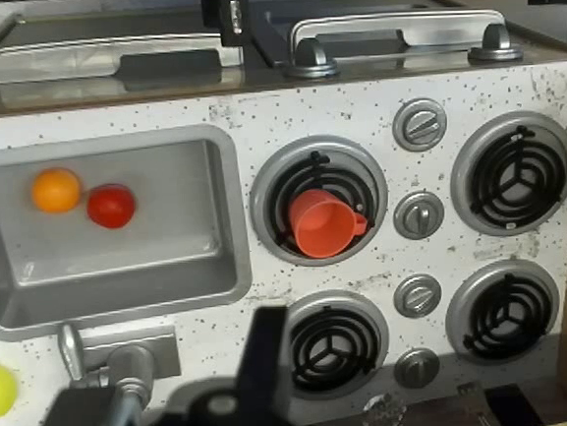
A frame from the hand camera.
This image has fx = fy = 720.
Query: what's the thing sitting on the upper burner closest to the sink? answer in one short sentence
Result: it's a reddish-orange cup with a handle.
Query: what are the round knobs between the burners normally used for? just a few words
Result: adjusting the burner heat
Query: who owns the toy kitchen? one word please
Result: unknown
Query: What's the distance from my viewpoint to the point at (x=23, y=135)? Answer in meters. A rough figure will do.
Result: around 0.64 m
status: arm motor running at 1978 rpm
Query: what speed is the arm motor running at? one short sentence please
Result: the arm motor is running at 1978 rpm.
